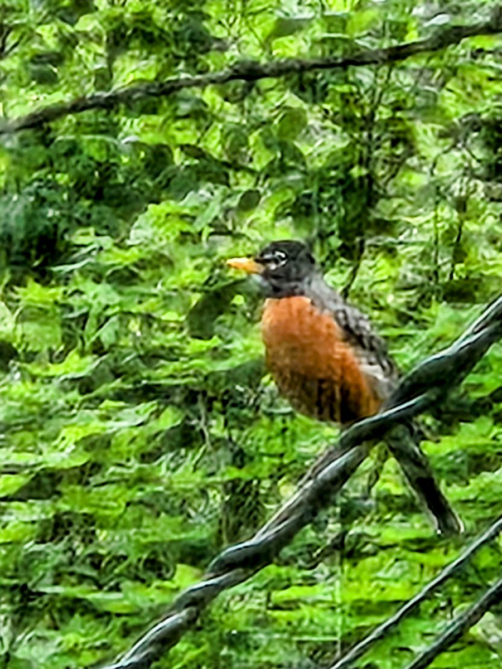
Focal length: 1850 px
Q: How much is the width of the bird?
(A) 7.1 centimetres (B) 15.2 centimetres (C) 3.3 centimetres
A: A
